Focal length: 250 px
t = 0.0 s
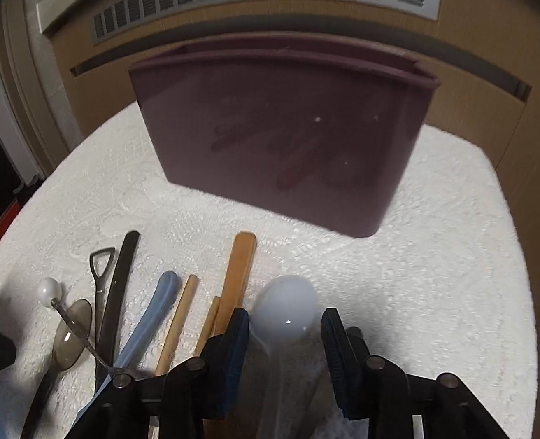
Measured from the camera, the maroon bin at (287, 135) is 123 mm away.
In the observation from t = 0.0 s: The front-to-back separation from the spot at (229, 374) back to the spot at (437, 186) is 115 mm.
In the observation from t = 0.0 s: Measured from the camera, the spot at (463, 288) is 124 mm away.
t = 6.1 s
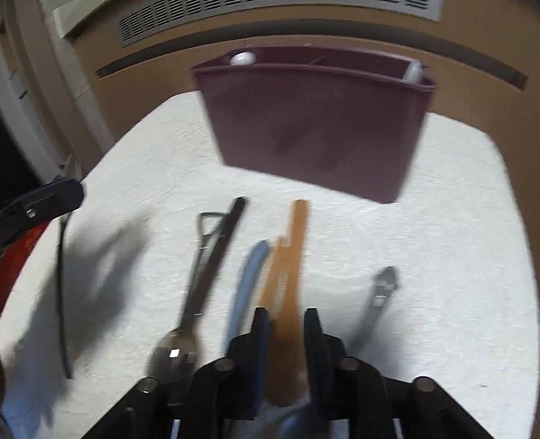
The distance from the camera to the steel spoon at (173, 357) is 135 mm.
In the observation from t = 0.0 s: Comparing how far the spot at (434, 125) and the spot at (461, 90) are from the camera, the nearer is the spot at (461, 90).
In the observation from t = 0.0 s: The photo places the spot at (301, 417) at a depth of 89 mm.
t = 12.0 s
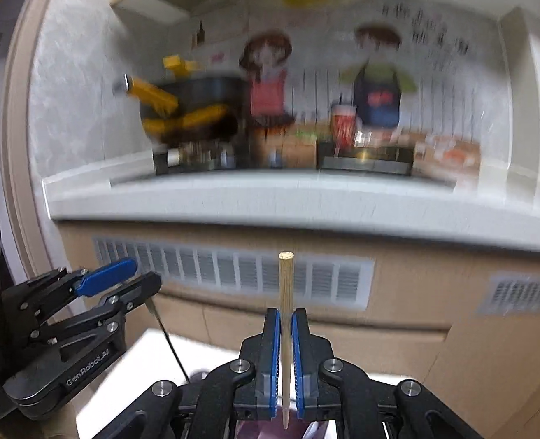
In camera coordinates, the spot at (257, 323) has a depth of 414 mm.
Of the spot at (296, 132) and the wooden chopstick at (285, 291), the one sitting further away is the spot at (296, 132).
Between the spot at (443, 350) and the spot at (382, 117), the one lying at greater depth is the spot at (382, 117).
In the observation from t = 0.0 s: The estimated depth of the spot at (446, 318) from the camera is 113 mm.
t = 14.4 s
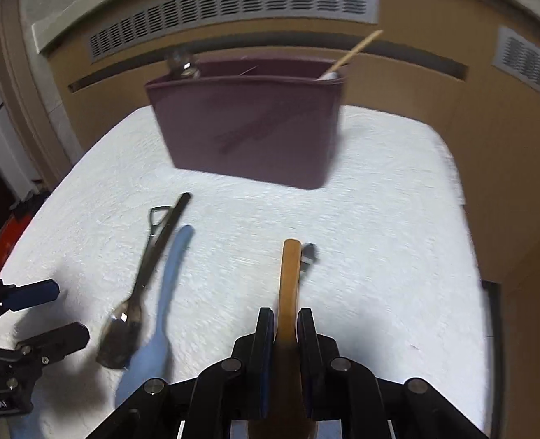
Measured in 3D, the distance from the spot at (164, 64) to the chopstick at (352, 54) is 378 mm.
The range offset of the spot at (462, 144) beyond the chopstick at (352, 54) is 151 mm.
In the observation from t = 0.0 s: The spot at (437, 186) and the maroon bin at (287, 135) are 154 mm apart.
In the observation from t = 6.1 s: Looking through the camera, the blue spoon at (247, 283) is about 161 mm away.
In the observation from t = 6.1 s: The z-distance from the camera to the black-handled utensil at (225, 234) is 191 mm.
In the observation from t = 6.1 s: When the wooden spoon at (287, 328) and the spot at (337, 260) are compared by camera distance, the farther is the spot at (337, 260).
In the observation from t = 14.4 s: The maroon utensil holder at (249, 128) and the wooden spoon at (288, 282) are 131 mm apart.
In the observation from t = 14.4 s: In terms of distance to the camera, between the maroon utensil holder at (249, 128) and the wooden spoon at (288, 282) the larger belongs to the maroon utensil holder.
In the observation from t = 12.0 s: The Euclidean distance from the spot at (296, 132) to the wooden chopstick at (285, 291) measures 814 mm.
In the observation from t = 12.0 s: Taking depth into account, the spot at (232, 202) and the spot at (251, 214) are 31 mm apart.
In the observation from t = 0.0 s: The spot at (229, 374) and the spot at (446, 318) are 125 mm apart.
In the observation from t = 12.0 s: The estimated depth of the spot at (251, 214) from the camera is 325 mm.
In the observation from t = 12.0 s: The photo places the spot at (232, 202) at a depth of 329 mm.
